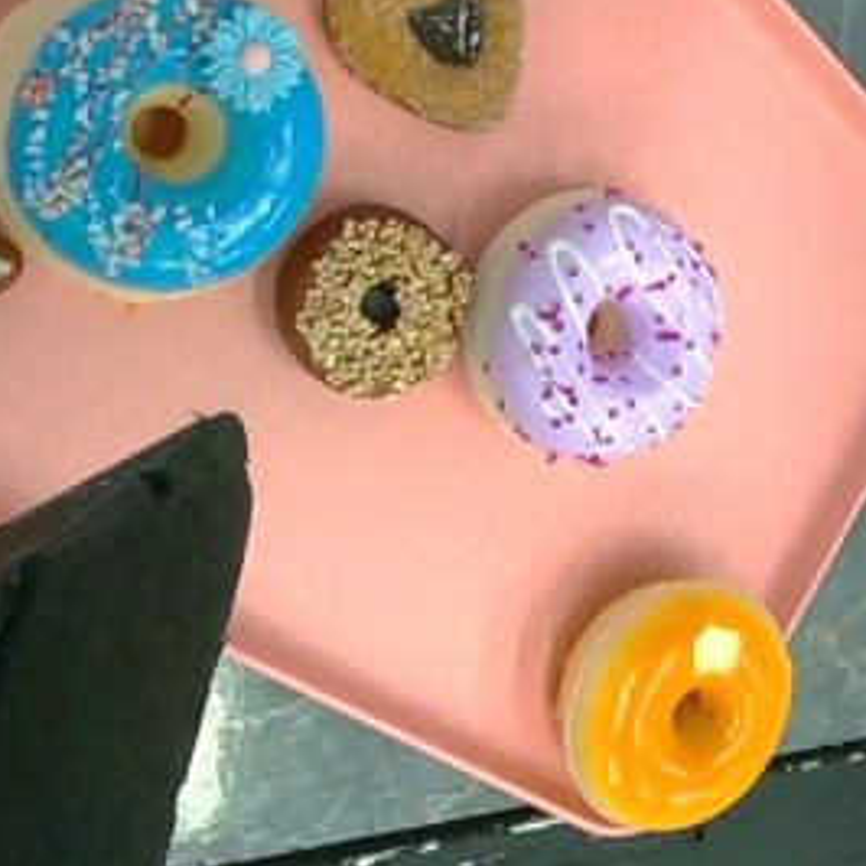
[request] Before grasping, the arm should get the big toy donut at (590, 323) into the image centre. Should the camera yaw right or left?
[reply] right
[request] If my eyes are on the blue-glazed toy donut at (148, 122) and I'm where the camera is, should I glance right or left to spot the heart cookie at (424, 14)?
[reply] right
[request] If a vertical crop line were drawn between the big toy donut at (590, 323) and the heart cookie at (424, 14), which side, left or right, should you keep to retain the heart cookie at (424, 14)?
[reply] left
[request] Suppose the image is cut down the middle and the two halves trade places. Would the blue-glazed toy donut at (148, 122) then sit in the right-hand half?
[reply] yes
